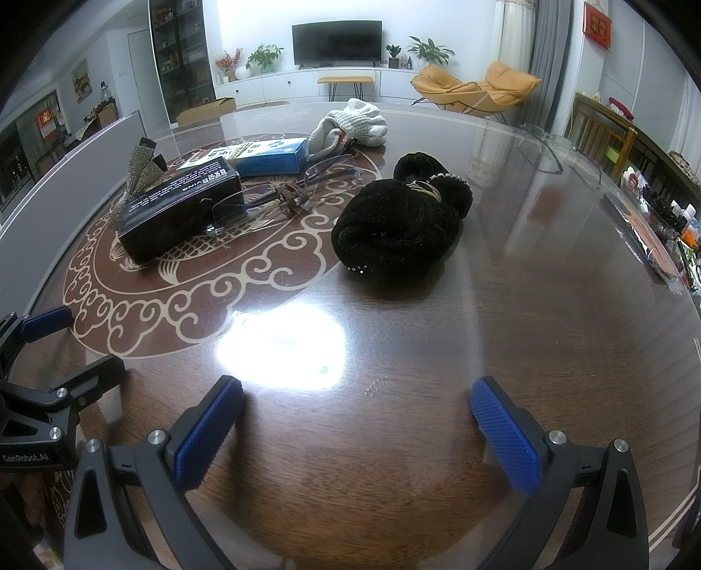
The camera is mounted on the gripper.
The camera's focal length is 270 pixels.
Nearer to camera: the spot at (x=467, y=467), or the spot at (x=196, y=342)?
the spot at (x=467, y=467)
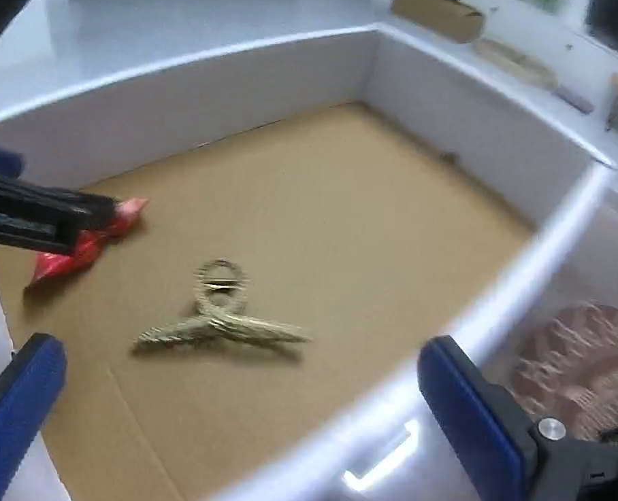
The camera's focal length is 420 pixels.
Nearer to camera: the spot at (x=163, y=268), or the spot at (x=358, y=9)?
the spot at (x=163, y=268)
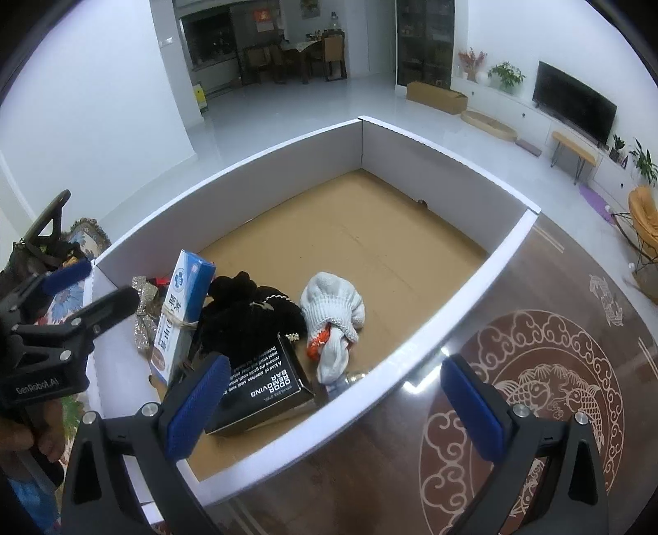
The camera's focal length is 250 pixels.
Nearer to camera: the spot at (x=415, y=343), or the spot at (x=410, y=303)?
the spot at (x=415, y=343)
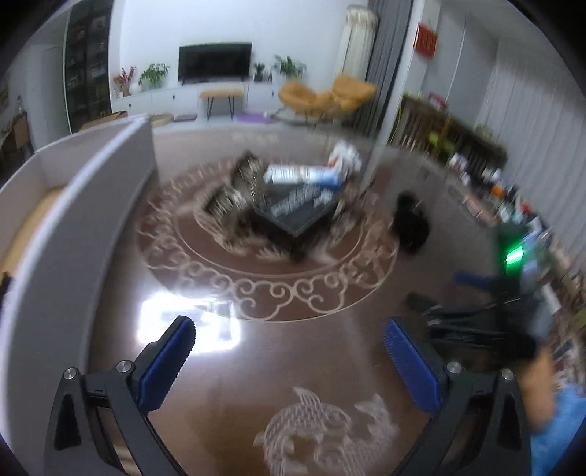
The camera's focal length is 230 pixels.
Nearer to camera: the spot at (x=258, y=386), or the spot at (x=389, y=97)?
the spot at (x=258, y=386)
